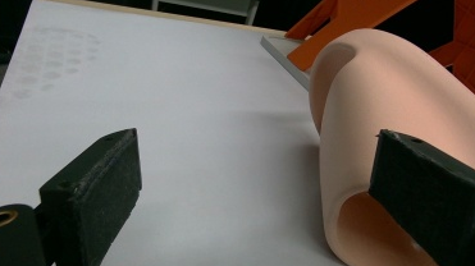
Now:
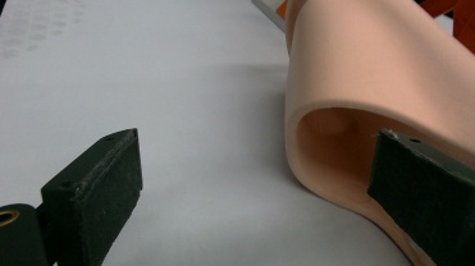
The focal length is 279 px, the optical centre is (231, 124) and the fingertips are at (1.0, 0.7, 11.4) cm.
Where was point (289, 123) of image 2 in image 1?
[333, 198]
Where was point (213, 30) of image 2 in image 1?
[226, 73]
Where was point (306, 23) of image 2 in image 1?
[341, 87]
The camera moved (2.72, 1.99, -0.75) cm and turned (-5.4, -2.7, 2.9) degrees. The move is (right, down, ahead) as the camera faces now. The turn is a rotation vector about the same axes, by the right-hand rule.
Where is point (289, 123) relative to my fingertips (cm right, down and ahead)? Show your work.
In image 1: (333, 198)
Lens distortion: small
Without the rotation = (333, 198) rotated by (5.4, 2.7, -2.9) degrees = (349, 166)
Parallax in x = 349 − 289 = 60 px
Pixels from centre = 349 − 231 = 118 px
Depth = (focal length × move right − pixels from centre × move ahead) / parallax = (279 × 2.72 − 118 × (-0.75)) / 60 = (758.88 − (-88.5)) / 60 = 847.38 / 60 = 14.1 cm
Right of the camera = (x − centre x) × depth / focal length = (289 − 231) × 14.1 / 279 = 2.9 cm
Down from the camera = (y − centre y) × depth / focal length = (123 − 124) × 14.1 / 279 = -0.1 cm
From the fingertips = (right, down, depth) − fingertips = (2.9, -0.1, 14.1) − (1.0, 0.7, 11.4) = (1.9, -0.8, 2.7) cm
Between the fingers? no
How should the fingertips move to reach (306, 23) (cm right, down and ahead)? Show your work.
In image 1: (341, 87)
Lens distortion: small
Without the rotation = (341, 87) rotated by (5.4, 2.7, -2.9) degrees = (356, 53)
Parallax in x = 356 − 306 = 50 px
Pixels from centre = 356 − 231 = 125 px
Depth = (focal length × move right − pixels from centre × move ahead) / parallax = (279 × 2.72 − 125 × (-0.75)) / 50 = (758.88 − (-93.75)) / 50 = 852.63 / 50 = 17.1 cm
Right of the camera = (x − centre x) × depth / focal length = (306 − 231) × 17.1 / 279 = 4.6 cm
Down from the camera = (y − centre y) × depth / focal length = (23 − 124) × 17.1 / 279 = -6.2 cm
From the fingertips = (right, down, depth) − fingertips = (4.6, -6.2, 17.1) − (1.0, 0.7, 11.4) = (3.6, -6.9, 5.7) cm
Between the fingers? no
